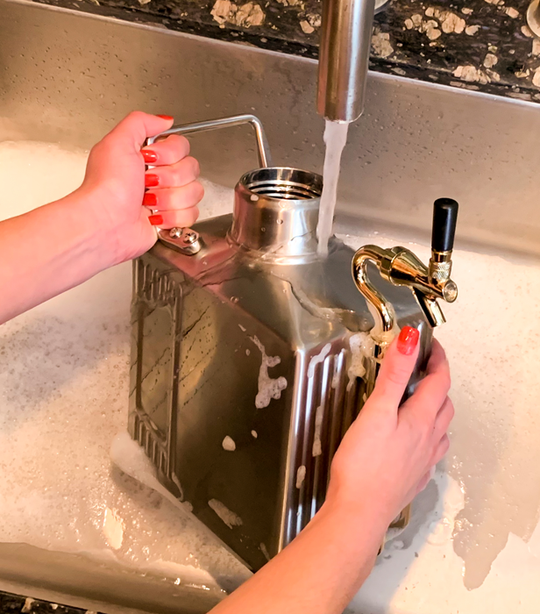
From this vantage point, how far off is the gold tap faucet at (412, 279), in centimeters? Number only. 59.2
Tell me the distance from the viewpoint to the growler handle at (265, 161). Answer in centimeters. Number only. 73.9
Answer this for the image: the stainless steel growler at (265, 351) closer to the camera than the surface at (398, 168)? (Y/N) Y
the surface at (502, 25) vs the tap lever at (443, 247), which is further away surface at (502, 25)
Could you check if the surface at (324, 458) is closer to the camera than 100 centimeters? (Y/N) Y
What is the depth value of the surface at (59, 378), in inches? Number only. 33.5
